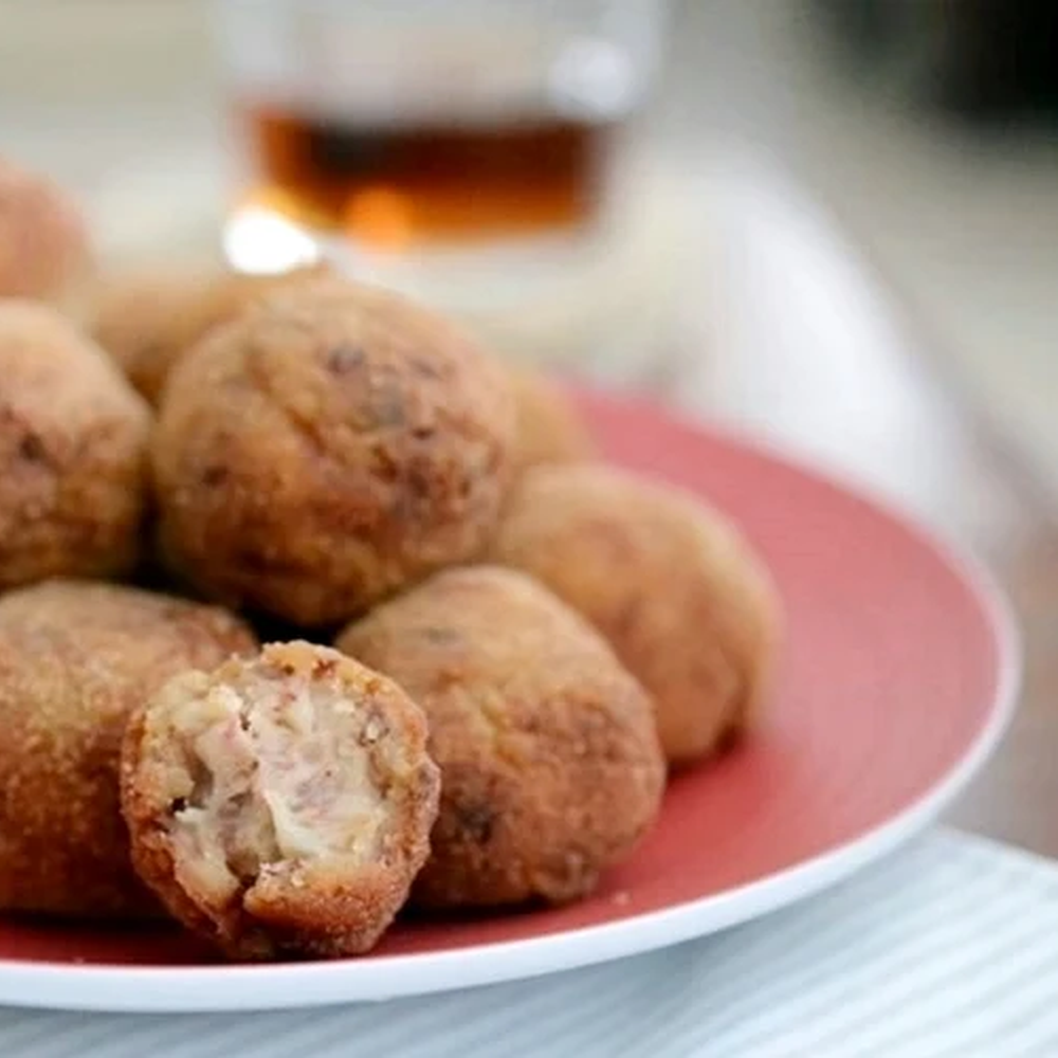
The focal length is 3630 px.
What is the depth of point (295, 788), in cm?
35.4
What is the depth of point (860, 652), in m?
0.438
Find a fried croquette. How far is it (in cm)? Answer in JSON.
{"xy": [331, 453], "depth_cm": 38.9}
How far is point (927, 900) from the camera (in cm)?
39.4
